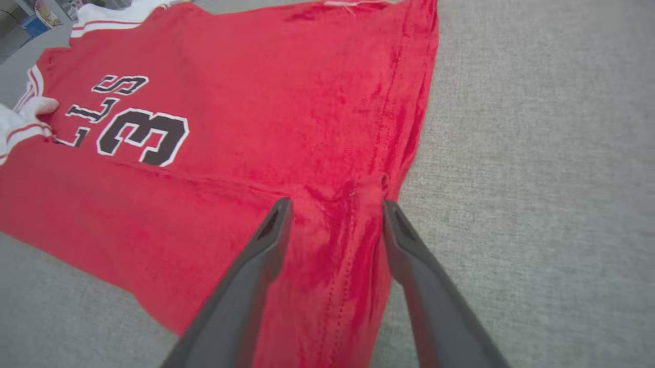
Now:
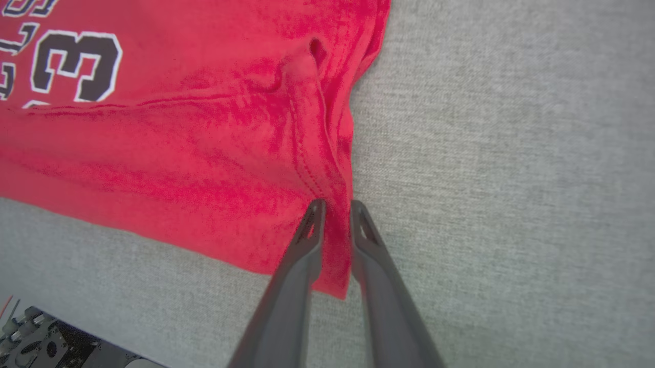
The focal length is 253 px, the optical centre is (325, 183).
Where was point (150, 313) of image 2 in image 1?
out of view
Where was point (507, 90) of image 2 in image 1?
[556, 322]
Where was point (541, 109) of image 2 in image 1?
[595, 348]
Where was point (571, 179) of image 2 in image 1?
out of view
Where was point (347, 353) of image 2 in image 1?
out of view
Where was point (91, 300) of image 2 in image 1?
out of view
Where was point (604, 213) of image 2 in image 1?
out of view
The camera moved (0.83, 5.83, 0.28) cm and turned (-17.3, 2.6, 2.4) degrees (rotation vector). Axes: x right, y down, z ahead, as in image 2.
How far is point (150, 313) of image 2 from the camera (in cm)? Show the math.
Same point in image 1: out of view, so can't triangulate
Depth ≈ 13.7 cm
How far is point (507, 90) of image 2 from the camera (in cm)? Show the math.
Same point in image 1: (556, 322)
Lens distortion: too large to triangulate
Depth ≈ 10.3 cm
